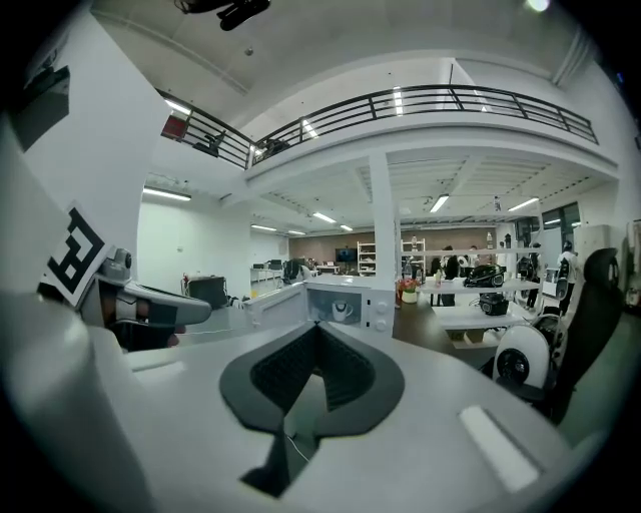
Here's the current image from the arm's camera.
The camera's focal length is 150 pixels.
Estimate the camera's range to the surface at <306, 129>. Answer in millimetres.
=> approximately 2247 millimetres
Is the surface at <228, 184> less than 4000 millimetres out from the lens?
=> yes
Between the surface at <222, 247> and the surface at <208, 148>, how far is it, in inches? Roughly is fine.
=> approximately 87 inches
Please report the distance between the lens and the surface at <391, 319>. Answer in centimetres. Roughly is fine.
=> approximately 52 centimetres
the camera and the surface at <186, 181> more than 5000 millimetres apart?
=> no
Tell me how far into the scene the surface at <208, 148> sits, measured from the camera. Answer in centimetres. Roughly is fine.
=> approximately 205 centimetres
